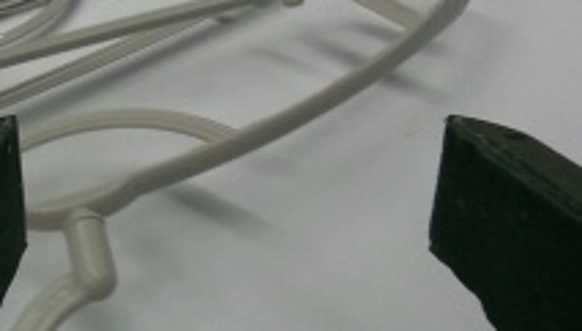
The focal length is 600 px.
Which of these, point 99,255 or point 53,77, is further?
point 53,77

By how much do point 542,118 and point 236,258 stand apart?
14.0cm

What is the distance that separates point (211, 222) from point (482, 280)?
14.1 cm

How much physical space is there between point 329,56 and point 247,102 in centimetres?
5.1

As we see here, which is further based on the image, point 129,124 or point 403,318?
point 129,124

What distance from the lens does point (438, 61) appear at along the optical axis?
11.46 inches

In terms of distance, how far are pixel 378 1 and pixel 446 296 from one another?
161 mm

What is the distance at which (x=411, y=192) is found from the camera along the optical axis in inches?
9.44

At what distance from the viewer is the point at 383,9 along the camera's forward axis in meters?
0.309

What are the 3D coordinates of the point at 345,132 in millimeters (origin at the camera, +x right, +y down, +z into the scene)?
(22, -14, 261)

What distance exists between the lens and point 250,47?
299 mm

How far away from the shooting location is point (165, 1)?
330mm

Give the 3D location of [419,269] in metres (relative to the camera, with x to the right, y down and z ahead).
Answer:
(0.042, 0.035, 0.218)

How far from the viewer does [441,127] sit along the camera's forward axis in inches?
10.34

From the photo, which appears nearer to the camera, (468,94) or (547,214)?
(547,214)

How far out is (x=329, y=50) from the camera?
0.976ft

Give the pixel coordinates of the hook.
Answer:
(88, 255)

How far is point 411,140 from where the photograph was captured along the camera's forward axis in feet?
0.846
